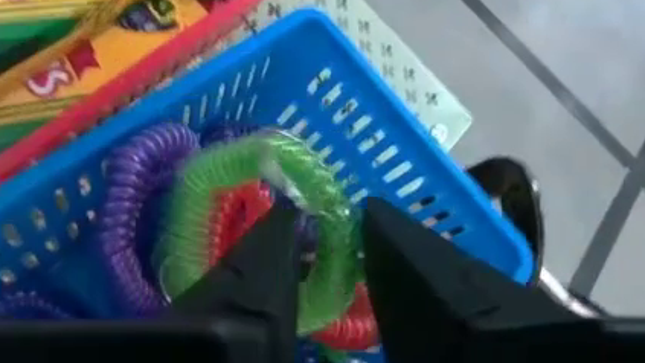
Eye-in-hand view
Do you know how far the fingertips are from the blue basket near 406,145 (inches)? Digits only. 2.4
